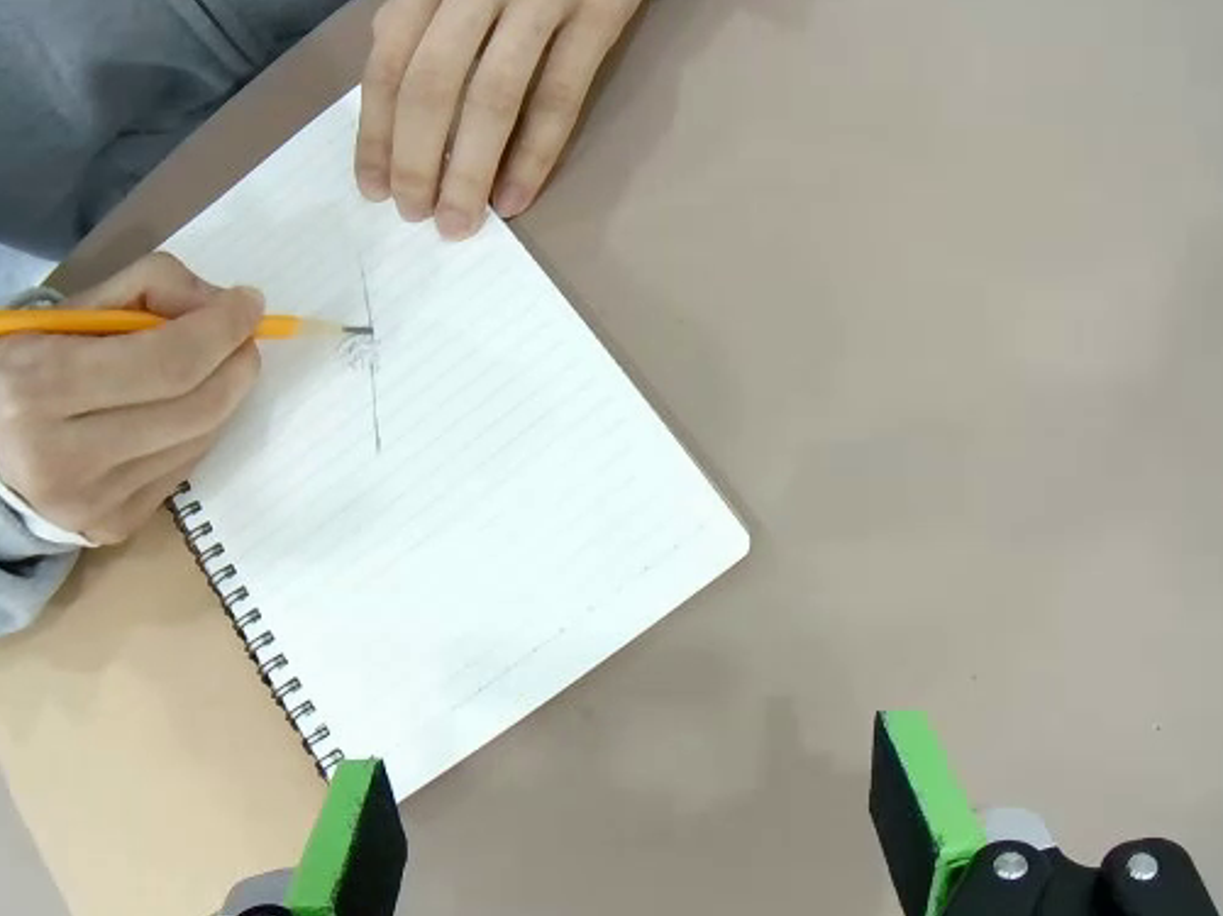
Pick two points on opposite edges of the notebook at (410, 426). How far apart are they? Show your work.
Actual span ≈ 14.4 cm
Edges: (208, 578), (570, 307)
Apparent span = sqrt((570 - 208)^2 + (578 - 307)^2) = 452 px
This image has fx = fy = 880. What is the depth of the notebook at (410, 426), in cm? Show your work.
Depth = focal length * actual span / apparent span = 880 * 14.4 / 452 = 28.0 cm
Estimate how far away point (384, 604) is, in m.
0.26
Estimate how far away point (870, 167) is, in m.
0.25
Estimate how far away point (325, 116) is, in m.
0.29
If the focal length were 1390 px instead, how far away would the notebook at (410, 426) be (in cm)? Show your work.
Depth = focal length * actual span / apparent span = 1390 * 14.4 / 452 = 44.3 cm
